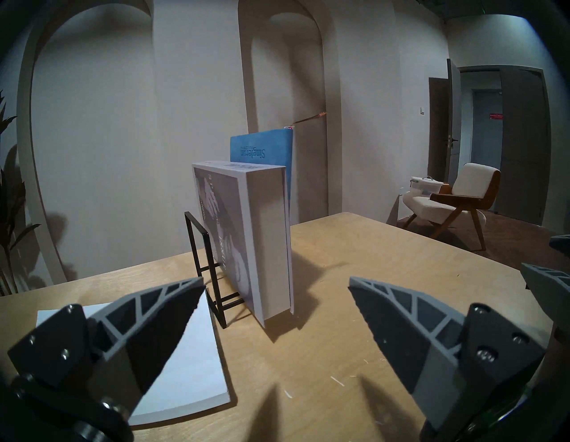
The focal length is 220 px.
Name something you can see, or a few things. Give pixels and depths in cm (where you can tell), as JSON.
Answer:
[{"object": "upright grey book", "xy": [247, 244], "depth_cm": 21.5}, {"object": "rack", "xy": [200, 262]}, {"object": "blue book", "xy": [262, 151], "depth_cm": 27.9}]

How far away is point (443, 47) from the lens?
8.482 feet

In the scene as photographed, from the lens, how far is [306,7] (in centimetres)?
144.8

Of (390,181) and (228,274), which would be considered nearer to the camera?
(228,274)

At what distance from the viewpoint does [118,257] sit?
1.273m

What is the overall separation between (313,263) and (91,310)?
392 mm

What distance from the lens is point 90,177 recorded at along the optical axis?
110.3 cm

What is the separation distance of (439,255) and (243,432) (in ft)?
1.493

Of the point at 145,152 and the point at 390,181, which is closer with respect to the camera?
the point at 145,152

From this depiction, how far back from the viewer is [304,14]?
148.0cm

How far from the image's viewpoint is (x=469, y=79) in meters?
3.580

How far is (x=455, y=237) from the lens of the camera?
6.939 ft

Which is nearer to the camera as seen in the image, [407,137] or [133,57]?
[133,57]

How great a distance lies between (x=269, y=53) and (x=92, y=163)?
1377 millimetres

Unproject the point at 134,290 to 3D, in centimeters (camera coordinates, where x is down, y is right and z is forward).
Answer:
(13.1, -27.0, 37.1)

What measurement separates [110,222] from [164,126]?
675mm

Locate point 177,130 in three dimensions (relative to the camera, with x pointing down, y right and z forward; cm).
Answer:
(-48.9, -56.1, 112.7)

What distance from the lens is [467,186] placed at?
1.863 meters
